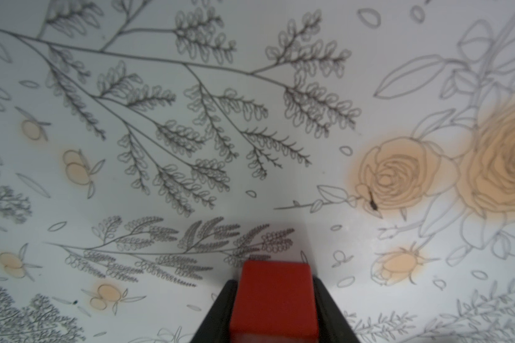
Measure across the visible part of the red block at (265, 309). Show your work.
Real size ≈ 2.9 cm
Edge pixels: (233, 309), (315, 309)
Apparent size = 315 - 233 = 82 px
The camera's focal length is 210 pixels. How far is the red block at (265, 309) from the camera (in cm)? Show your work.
Distance = focal length · real size / apparent size = 210 · 2.9 / 82 = 7.4 cm
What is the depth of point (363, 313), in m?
0.099
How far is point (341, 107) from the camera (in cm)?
6.9
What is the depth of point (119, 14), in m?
0.063
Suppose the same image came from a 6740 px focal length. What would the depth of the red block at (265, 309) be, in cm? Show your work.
Distance = focal length · real size / apparent size = 6740 · 2.9 / 82 = 238.4 cm
